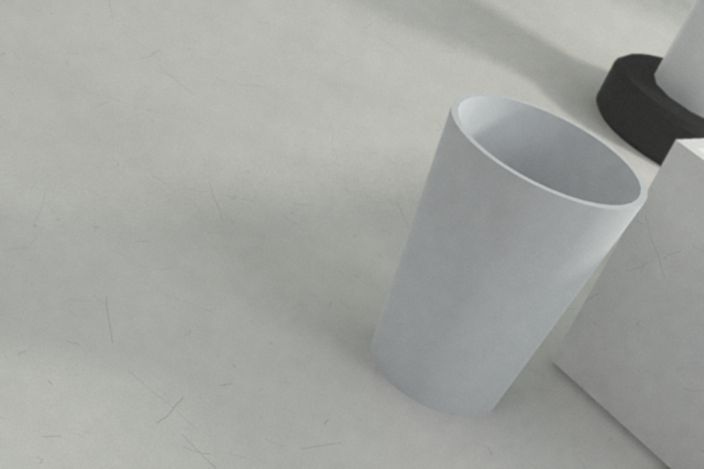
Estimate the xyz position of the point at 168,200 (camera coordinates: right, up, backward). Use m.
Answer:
(-0.083, 0.015, -0.645)

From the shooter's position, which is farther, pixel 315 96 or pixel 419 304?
pixel 315 96

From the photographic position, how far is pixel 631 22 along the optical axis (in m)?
1.222

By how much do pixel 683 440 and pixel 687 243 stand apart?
3.33 inches

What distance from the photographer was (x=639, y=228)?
616mm

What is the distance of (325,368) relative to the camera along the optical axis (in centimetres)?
57.7

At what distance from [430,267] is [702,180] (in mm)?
125

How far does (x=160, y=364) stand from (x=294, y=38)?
38.4 centimetres

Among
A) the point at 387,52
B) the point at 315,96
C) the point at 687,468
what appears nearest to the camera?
the point at 687,468

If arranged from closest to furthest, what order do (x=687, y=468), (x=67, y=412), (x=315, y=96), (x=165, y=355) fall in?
(x=67, y=412), (x=165, y=355), (x=687, y=468), (x=315, y=96)

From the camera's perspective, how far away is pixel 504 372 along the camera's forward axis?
0.577 meters

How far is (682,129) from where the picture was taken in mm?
924

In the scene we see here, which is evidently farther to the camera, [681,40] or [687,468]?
[681,40]

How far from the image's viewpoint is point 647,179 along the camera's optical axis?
0.910 m

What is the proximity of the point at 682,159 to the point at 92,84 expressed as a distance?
296 millimetres

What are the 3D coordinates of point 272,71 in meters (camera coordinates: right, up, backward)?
(-0.046, 0.094, -0.820)

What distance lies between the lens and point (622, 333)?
0.626 meters

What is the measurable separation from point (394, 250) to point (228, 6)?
261mm

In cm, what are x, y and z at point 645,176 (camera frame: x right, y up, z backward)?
(18.8, 3.7, -91.3)

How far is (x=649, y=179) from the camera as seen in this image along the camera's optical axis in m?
0.911

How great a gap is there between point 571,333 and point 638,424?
5.1cm

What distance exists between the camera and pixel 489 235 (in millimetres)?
537
